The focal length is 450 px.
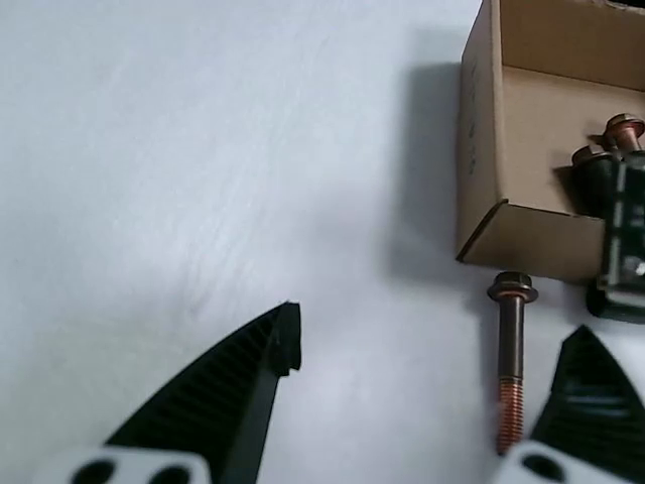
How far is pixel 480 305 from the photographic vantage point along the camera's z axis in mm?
206

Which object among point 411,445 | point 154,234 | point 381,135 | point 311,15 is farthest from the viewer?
point 311,15

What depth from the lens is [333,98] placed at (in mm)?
268

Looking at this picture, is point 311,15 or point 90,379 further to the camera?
point 311,15

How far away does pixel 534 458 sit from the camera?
7.4 cm

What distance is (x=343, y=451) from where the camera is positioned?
171mm

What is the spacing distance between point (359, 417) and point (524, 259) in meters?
0.101

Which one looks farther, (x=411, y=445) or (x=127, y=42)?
(x=127, y=42)

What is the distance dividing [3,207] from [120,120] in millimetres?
72

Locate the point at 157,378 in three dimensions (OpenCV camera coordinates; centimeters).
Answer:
(-6.5, 5.4, 17.9)

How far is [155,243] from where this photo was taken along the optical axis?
0.687ft

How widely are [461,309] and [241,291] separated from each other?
0.323 ft

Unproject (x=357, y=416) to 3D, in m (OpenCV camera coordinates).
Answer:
(0.013, 0.068, 0.177)

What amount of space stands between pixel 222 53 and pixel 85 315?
175mm

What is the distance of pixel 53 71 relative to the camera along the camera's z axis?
26.1 centimetres

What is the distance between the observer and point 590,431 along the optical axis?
83mm

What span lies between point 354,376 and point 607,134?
19.8 cm

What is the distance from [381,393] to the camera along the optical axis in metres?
0.183

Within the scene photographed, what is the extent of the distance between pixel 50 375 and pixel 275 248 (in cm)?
10.3

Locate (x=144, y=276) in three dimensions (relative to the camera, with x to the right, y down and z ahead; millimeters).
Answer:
(-79, 16, 201)

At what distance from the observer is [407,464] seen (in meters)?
0.170

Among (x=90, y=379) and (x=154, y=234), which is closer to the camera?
(x=90, y=379)

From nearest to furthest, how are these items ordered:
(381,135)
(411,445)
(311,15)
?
(411,445), (381,135), (311,15)
